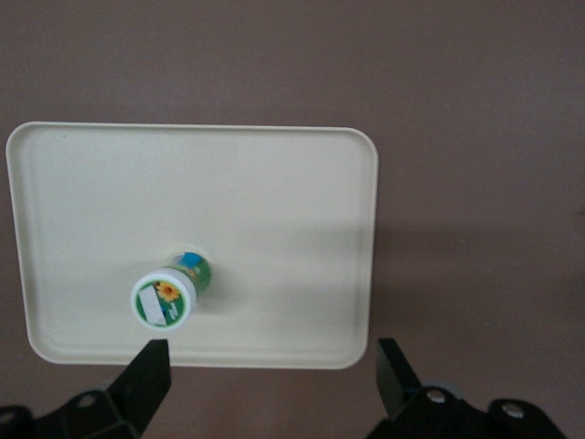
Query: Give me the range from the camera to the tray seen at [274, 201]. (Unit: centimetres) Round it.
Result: around 38 cm
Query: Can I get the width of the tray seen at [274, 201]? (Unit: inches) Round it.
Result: around 11 in
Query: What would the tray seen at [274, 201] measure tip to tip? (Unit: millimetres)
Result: around 386 mm
